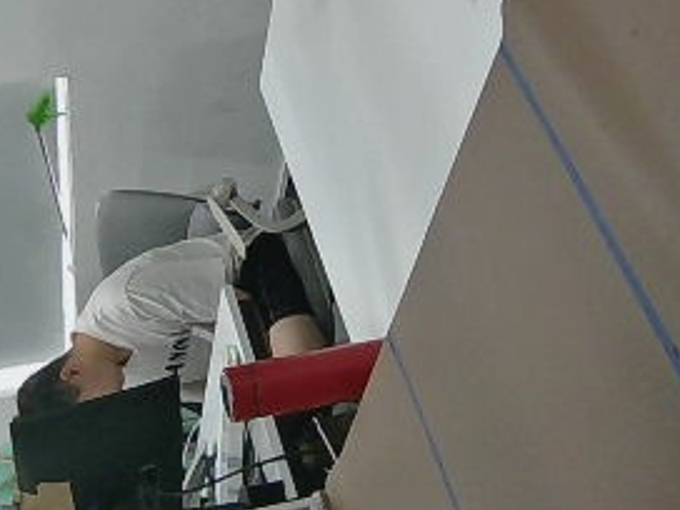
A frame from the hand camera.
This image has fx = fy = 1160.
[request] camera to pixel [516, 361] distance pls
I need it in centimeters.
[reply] Roughly 89.5 centimeters from the viewpoint.
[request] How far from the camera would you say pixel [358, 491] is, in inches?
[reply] The depth is 52.3 inches.
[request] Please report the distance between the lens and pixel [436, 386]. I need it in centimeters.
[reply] Estimated at 105.8 centimeters.
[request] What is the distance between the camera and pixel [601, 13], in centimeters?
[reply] 70.5 centimeters, roughly.
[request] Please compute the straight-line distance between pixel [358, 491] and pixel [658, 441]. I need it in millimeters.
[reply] roughly 641 millimeters
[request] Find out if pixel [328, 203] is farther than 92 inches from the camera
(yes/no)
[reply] No
